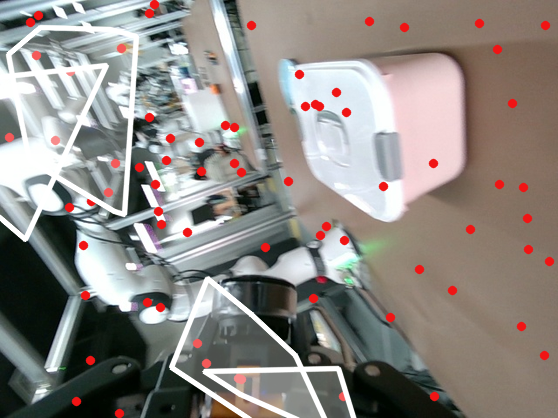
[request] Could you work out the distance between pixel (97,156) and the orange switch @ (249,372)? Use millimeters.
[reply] roughly 654 millimeters
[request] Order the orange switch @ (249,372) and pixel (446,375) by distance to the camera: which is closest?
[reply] the orange switch @ (249,372)
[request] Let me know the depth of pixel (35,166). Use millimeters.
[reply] roughly 701 millimeters
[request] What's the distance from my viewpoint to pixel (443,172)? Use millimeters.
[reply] roughly 494 millimeters
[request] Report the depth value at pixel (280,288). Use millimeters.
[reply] roughly 141 millimeters
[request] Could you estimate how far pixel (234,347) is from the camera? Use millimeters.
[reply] roughly 125 millimeters
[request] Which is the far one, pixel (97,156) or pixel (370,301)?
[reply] pixel (370,301)
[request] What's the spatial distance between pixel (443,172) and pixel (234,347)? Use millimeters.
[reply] roughly 462 millimeters
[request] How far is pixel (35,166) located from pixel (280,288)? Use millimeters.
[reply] roughly 772 millimeters
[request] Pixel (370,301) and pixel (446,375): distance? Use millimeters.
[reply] roughly 366 millimeters
